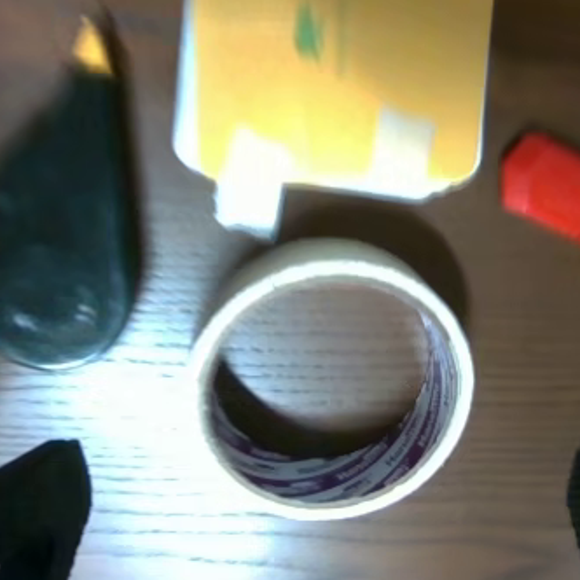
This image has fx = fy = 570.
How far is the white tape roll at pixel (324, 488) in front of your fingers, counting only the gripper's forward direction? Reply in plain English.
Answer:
Looking down the gripper's axis, the fingertips are behind the white tape roll at pixel (324, 488) by 0.074 m.
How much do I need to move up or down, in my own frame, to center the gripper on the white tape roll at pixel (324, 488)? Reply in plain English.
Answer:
In the wrist camera image, the vertical offset of the white tape roll at pixel (324, 488) from the gripper's pointing line is 0.076 m down.
